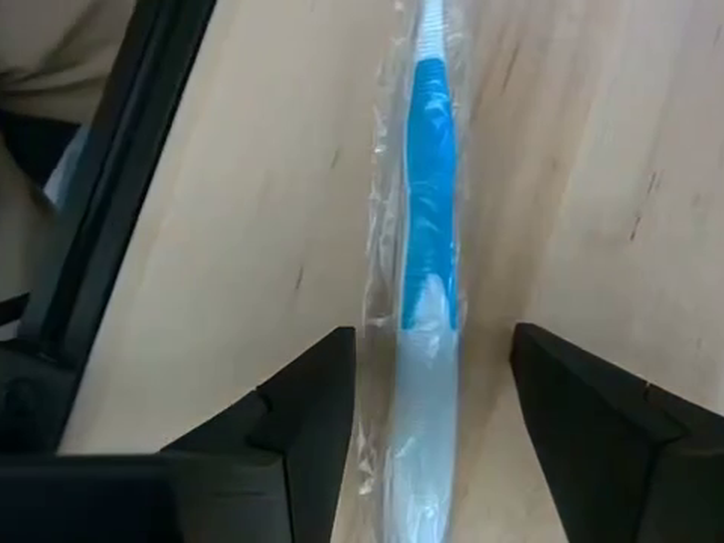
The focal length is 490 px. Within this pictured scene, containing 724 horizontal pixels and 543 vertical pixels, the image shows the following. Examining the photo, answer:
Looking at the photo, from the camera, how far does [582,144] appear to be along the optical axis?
0.327 feet

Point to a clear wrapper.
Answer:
(429, 227)

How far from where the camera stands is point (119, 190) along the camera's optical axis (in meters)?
0.118

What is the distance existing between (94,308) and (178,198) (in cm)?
3.2

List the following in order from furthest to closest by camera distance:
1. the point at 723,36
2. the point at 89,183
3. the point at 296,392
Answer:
1. the point at 89,183
2. the point at 723,36
3. the point at 296,392

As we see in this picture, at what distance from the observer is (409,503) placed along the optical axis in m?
0.097

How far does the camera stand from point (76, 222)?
0.117 m

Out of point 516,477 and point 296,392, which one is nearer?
point 296,392

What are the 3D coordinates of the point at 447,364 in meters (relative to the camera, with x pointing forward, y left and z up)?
(0.096, -0.017, -0.018)

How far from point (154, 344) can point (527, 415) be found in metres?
0.082

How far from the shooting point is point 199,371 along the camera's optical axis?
4.43 inches

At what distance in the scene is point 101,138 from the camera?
0.383ft

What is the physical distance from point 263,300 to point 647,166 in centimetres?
8.6

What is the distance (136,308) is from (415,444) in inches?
2.73

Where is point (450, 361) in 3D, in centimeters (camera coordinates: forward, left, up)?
(9.6, -1.7, -1.8)

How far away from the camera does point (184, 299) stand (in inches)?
4.48

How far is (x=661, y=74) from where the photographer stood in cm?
9.7

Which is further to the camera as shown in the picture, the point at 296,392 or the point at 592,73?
the point at 592,73
